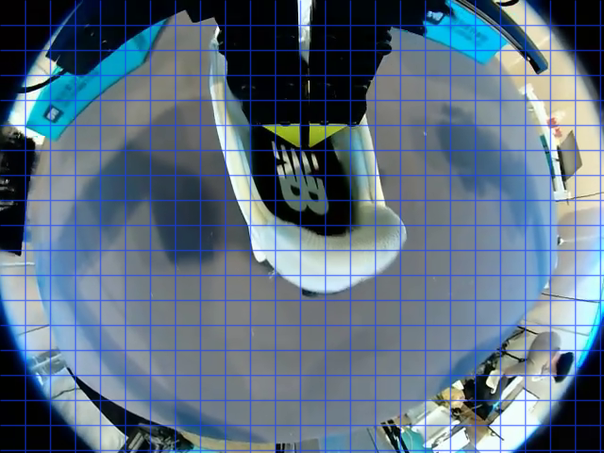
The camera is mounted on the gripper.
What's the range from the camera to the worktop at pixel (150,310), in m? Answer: 0.156 meters
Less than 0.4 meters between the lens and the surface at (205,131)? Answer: Yes
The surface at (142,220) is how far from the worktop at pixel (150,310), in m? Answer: 0.101 meters
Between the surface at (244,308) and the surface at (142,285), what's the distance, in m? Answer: 0.122 meters
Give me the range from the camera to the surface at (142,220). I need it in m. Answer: 0.161 meters
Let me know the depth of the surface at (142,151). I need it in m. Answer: 0.164 meters
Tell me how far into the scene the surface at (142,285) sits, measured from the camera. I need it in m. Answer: 0.157 meters
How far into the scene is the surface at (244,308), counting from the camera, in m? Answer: 0.165 meters
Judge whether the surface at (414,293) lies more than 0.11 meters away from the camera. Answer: Yes
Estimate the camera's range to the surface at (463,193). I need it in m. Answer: 0.186 meters
